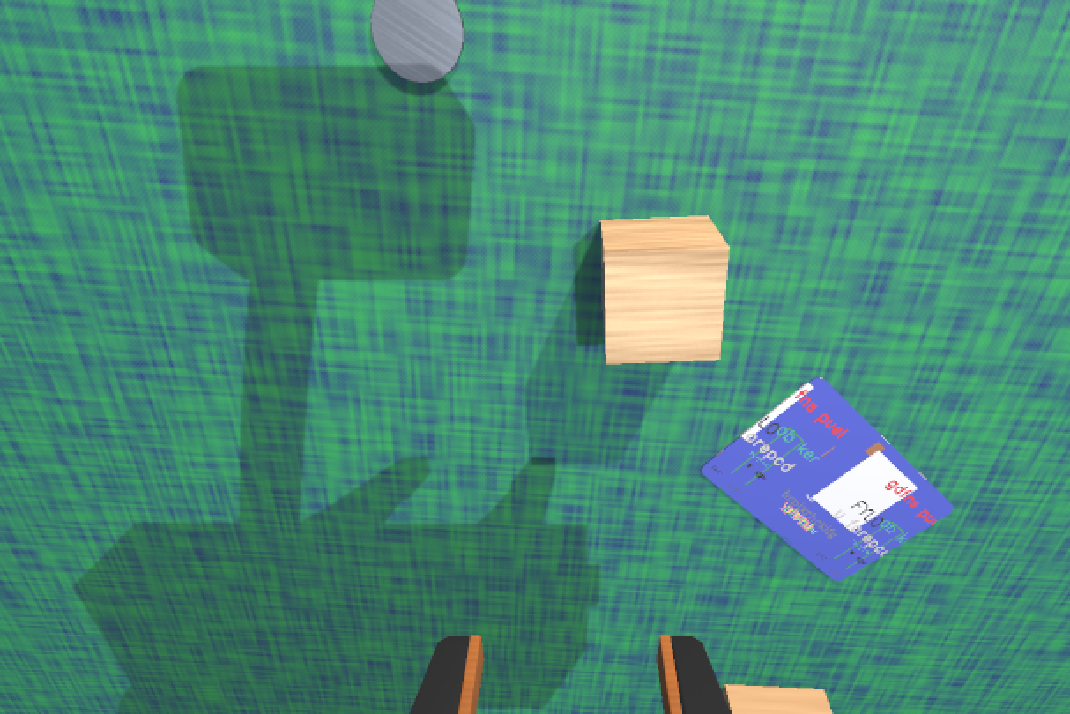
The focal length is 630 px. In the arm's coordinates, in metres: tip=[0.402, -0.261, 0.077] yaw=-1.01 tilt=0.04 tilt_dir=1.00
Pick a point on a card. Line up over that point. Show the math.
Card: at (827, 482)
Spot straight below the gripper: (574, 369)
Gap right in the picture ≈ 0.093 m
Gap up in the picture ≈ -0.047 m
Picture right, in the arm's axes = (cos(yaw), sin(yaw)) = (cos(-1.01), sin(-1.01)) = (0.532, -0.847)
Picture up, in the arm's axes = (-sin(yaw), cos(yaw)) = (0.847, 0.532)
Move = gap right * picture right + gap up * picture up = 0.093 * (0.532, -0.847) + (-0.047) * (0.847, 0.532) = (0.010, -0.104) m
Goal = tip + move = (0.402, -0.261) + (0.010, -0.104) = (0.412, -0.365) m
Distance to move = sqrt(0.010^2 + (-0.104)^2) = 0.104 m
Lined up before moving (within 0.02 m)? 0.104 >= 0.02, so no
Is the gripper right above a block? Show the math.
Block: at (663, 290)
Spot straight below the gripper: (574, 369)
Gap right in the picture ≈ 0.024 m
Gap up in the picture ≈ 0.039 m
Picture right, in the arm's axes = (cos(yaw), sin(yaw)) = (cos(-1.01), sin(-1.01)) = (0.532, -0.847)
Picture up, in the arm's axes = (-sin(yaw), cos(yaw)) = (0.847, 0.532)
Move = gap right * picture right + gap up * picture up = 0.024 * (0.532, -0.847) + 0.039 * (0.847, 0.532) = (0.046, 0.000) m
Goal = tip + move = (0.402, -0.261) + (0.046, 0.000) = (0.448, -0.261) m
Distance to move = sqrt(0.046^2 + 0.000^2) = 0.046 m
Lined up (within 0.02 m)? 0.046 >= 0.02, so no
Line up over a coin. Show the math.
Coin: at (418, 37)
Spot straight below the gripper: (574, 369)
Gap right in the picture ≈ -0.040 m
Gap up in the picture ≈ 0.096 m
Picture right, in the arm's axes = (cos(yaw), sin(yaw)) = (cos(-1.01), sin(-1.01)) = (0.532, -0.847)
Picture up, in the arm's axes = (-sin(yaw), cos(yaw)) = (0.847, 0.532)
Move = gap right * picture right + gap up * picture up = -0.040 * (0.532, -0.847) + 0.096 * (0.847, 0.532) = (0.060, 0.085) m
Goal = tip + move = (0.402, -0.261) + (0.060, 0.085) = (0.462, -0.176) m
Distance to move = sqrt(0.060^2 + 0.085^2) = 0.104 m
Lined up before moving (within 0.02 m)? 0.104 >= 0.02, so no
